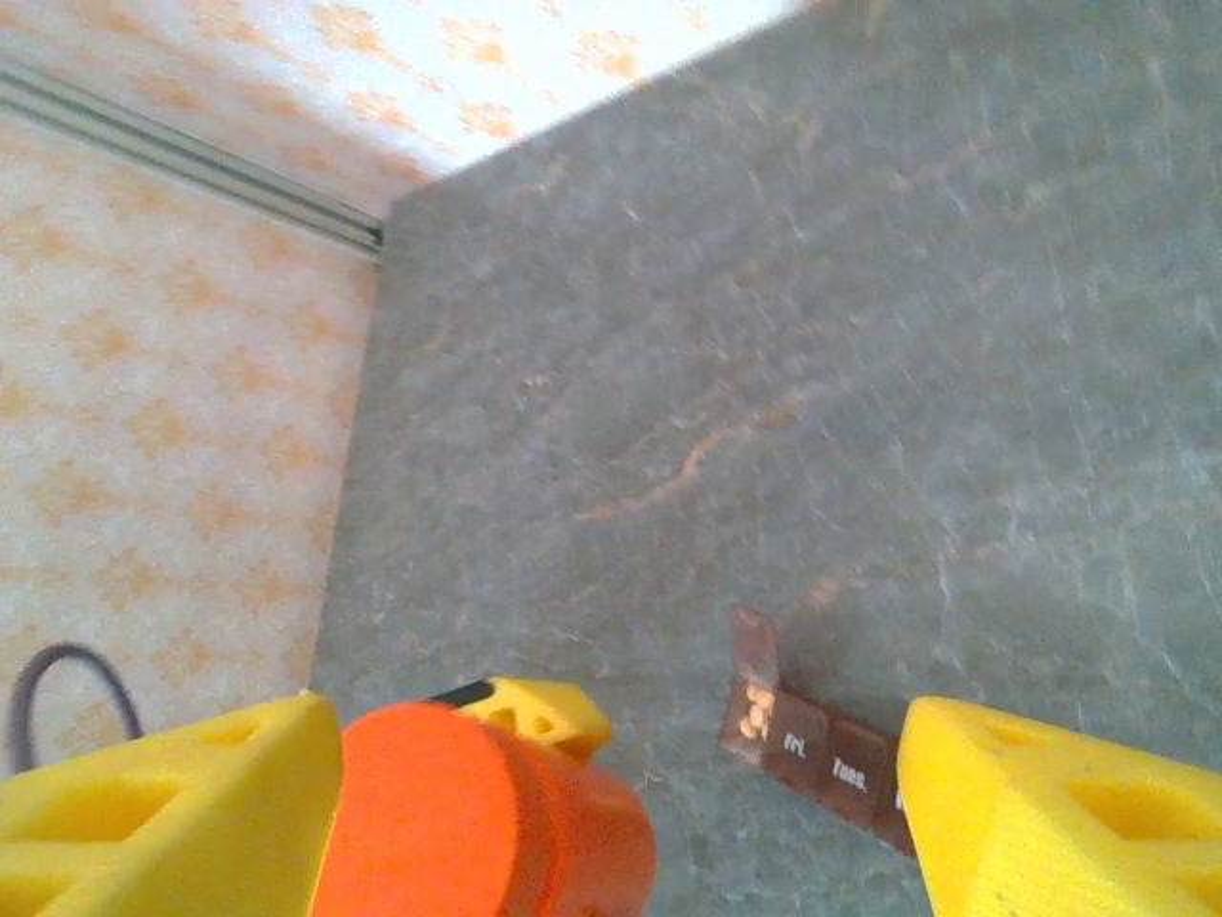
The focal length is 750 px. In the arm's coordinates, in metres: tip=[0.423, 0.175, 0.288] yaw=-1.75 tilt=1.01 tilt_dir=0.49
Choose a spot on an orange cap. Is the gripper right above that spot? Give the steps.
Orange cap: at (464, 820)
Where the gripper would land: (1123, 683)
Offset right in the picture ≈ -0.057 m
Offset up in the picture ≈ -0.020 m
Picture right, in the arm's axes = (cos(yaw), sin(yaw)) = (cos(-1.75), sin(-1.75)) = (-0.178, -0.984)
Picture up, in the arm's axes = (-sin(yaw), cos(yaw)) = (0.984, -0.178)
Move = offset right × picture right + offset up × picture up = -0.057 × (-0.178, -0.984) + (-0.020) × (0.984, -0.178) = (-0.010, 0.060) m
New position = tip + move = (0.423, 0.175) + (-0.010, 0.060) = (0.413, 0.235) m
Distance to move = √((-0.010)² + 0.060²) = 0.061 m
Lined up (within 0.02 m)? 0.061 ≥ 0.02, so no
